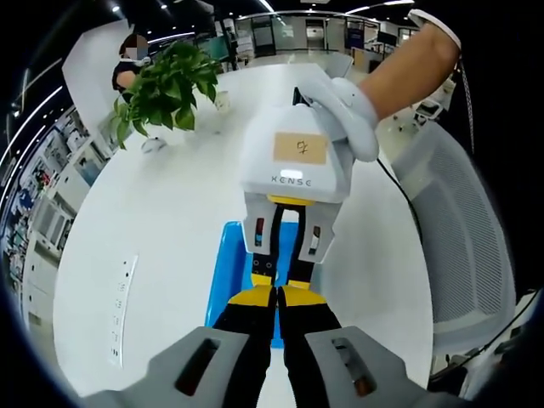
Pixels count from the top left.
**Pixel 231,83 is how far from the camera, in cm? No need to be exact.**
Around 93cm.

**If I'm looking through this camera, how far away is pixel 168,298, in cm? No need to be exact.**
Roughly 24cm from the viewpoint.

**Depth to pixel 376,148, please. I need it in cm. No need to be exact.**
Pixel 376,148 sits about 8cm away.

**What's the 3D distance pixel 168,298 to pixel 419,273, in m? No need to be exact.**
I get 0.44m.

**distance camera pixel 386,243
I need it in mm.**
About 263mm.

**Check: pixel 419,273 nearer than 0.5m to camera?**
yes

